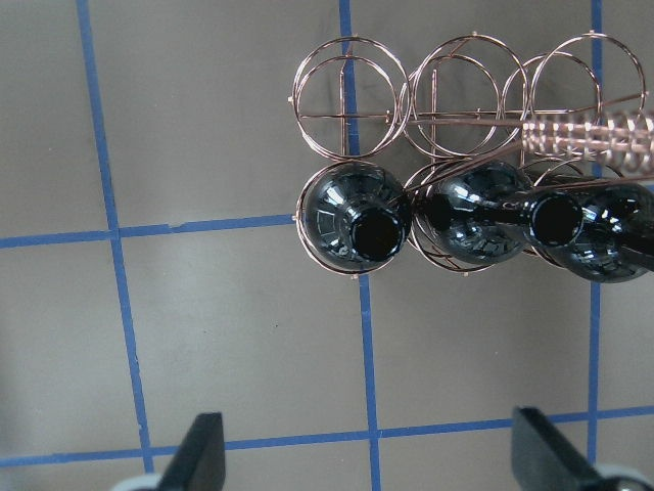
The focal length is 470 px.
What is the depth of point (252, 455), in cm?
51.2
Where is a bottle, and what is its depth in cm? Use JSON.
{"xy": [353, 219], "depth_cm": 22.1}
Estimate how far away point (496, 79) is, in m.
0.451
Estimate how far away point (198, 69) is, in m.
0.445
